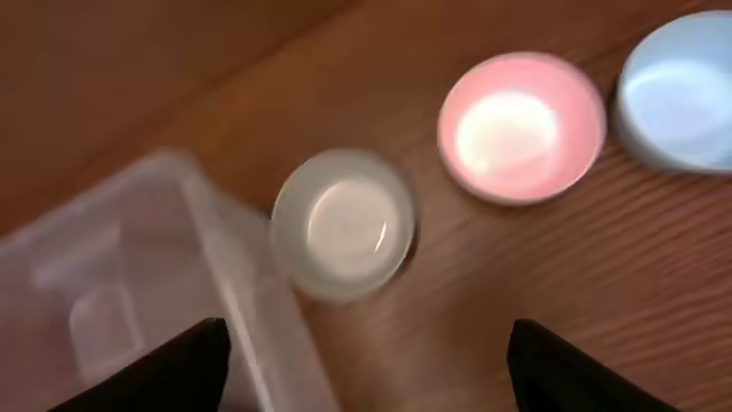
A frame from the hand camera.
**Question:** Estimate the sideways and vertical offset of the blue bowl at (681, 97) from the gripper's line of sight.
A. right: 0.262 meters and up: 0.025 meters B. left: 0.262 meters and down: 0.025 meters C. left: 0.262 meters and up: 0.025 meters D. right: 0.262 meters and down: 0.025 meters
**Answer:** A. right: 0.262 meters and up: 0.025 meters

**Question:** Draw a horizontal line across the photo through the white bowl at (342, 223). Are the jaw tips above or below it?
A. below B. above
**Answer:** A. below

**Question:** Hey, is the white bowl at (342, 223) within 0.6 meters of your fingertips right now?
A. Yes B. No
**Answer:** A. Yes

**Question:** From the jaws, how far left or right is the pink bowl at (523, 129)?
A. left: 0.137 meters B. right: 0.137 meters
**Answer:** B. right: 0.137 meters

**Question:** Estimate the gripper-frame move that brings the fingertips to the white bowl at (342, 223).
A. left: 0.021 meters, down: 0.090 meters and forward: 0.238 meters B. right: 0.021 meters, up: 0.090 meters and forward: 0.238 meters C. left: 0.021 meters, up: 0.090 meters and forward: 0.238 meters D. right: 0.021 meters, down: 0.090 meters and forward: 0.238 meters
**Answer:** A. left: 0.021 meters, down: 0.090 meters and forward: 0.238 meters

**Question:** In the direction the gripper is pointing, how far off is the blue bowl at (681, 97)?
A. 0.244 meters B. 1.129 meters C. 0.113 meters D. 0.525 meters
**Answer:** A. 0.244 meters

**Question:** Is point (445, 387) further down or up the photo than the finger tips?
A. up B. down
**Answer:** B. down

